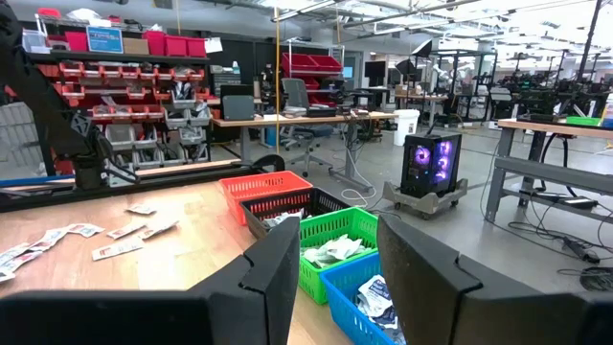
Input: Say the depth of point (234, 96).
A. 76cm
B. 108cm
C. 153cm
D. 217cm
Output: D
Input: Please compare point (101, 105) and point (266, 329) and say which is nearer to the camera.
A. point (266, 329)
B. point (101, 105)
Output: A
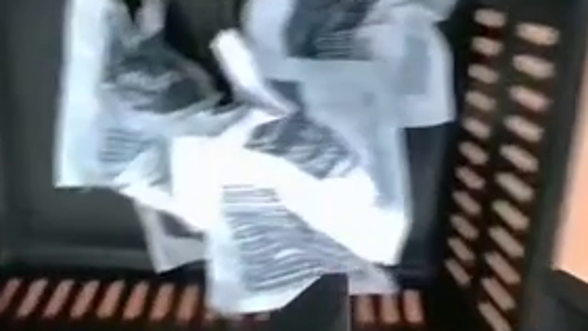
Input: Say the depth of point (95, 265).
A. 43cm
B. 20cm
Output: B
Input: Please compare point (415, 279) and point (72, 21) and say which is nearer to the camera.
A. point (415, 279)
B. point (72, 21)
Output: B
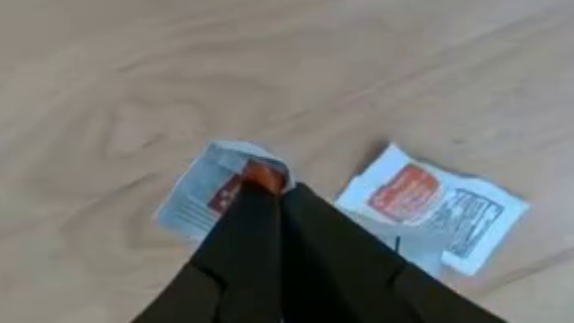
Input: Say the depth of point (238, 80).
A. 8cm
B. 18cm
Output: B
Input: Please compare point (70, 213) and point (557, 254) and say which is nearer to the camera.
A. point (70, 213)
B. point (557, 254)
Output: A
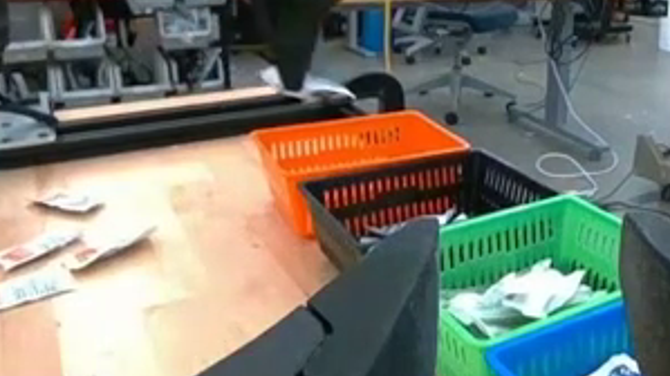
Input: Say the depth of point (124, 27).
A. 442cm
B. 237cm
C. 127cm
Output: B
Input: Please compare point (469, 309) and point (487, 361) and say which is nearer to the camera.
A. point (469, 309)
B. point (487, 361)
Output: B
